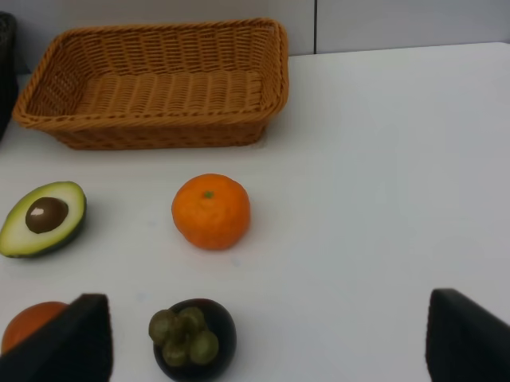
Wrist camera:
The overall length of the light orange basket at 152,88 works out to 31.2 cm.
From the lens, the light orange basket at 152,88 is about 65.6 cm away.
